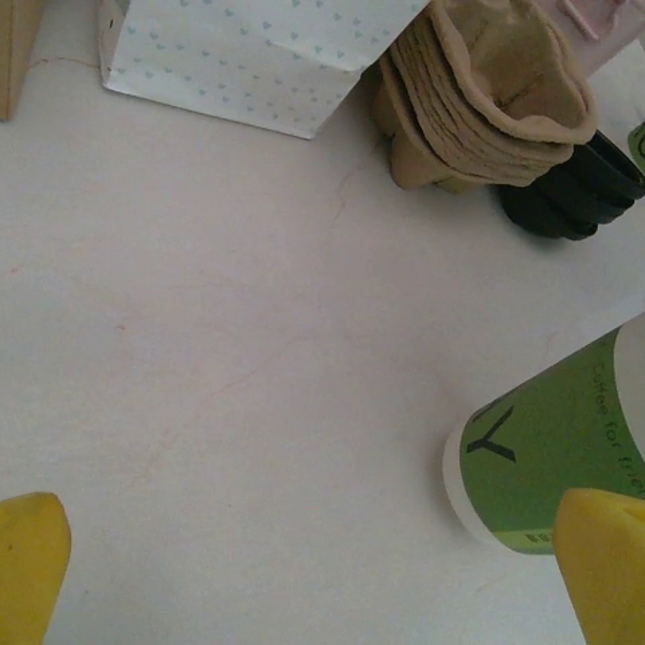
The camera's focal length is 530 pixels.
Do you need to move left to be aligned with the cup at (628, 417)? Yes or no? no
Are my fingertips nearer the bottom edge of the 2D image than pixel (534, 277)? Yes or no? Yes.
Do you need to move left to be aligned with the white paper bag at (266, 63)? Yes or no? yes
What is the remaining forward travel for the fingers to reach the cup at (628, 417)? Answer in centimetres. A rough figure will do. The axial distance from the jaws to the cup at (628, 417) is 6 cm.
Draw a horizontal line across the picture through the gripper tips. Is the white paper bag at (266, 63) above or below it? In the picture, the white paper bag at (266, 63) is above the gripper tips.
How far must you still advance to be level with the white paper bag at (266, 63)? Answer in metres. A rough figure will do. To be level with the white paper bag at (266, 63), the gripper must still advance 0.20 m.
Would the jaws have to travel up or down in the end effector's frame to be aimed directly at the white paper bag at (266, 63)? In the end effector's frame, the vertical direction toward the white paper bag at (266, 63) is up.
